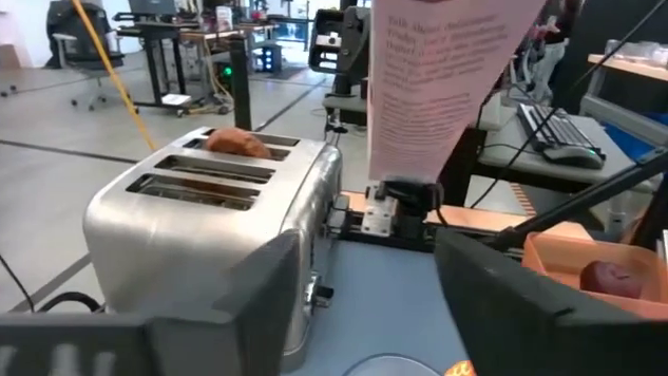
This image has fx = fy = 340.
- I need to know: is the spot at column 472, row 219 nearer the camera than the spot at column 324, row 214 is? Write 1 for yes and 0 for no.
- 0
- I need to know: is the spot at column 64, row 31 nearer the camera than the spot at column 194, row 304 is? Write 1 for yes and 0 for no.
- 0
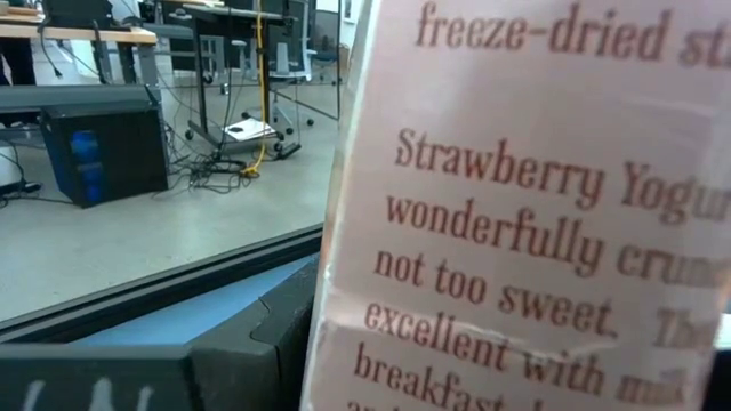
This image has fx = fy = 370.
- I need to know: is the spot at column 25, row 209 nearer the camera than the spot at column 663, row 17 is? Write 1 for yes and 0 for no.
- 0
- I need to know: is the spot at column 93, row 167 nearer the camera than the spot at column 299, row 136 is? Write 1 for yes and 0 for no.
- 1
